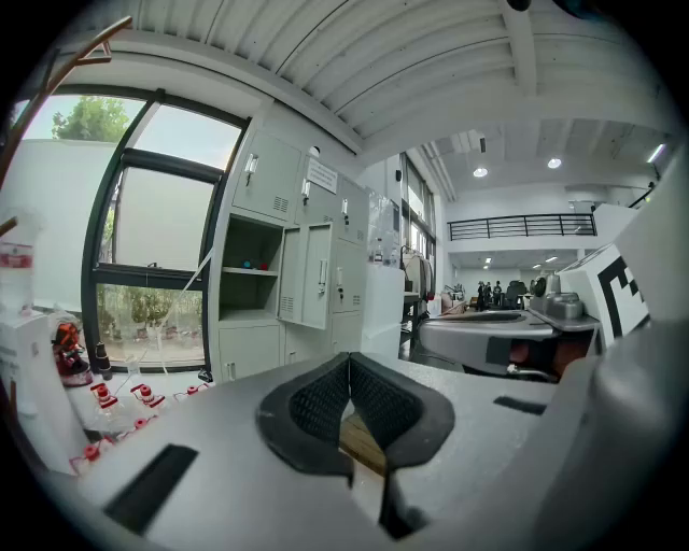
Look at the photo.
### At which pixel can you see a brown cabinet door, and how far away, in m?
No brown cabinet door in this image.

### So how far away from us is pixel (x=384, y=309) in this picture? I need it in m.
~1.22 m.

### At which pixel can you see a door, and how far away, in m?
(x=313, y=273), 0.63 m

### Does the gap between the lens and pixel (x=381, y=278) exceed 2 m?
No.

